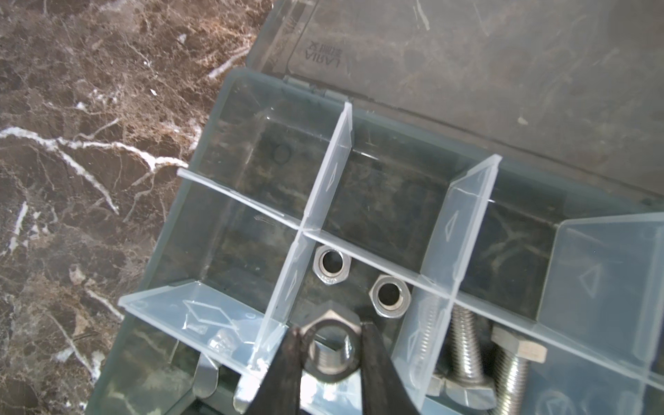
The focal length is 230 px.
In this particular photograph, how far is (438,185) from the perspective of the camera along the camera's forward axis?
6.29 inches

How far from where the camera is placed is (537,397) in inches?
4.92

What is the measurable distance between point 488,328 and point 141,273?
0.815 feet

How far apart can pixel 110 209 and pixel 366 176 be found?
0.21 metres

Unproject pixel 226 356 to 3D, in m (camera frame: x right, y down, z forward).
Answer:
(-0.048, 0.065, 0.107)

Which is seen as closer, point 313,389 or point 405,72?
point 313,389

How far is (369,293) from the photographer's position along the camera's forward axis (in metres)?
0.15

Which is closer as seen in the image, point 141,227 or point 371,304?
point 371,304

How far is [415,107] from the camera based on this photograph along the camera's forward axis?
0.17m

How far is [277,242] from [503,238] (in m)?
0.15

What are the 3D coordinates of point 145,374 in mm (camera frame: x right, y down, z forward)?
(-122, 103, 152)

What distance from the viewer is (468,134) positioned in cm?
16.4

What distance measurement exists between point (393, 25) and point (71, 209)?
11.67 inches

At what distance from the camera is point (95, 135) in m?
0.20

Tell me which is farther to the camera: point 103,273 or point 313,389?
point 103,273

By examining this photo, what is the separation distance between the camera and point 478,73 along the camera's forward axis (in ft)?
0.55

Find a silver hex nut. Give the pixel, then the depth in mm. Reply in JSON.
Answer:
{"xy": [330, 359], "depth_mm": 93}

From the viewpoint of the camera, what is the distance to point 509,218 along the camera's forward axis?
15.3cm
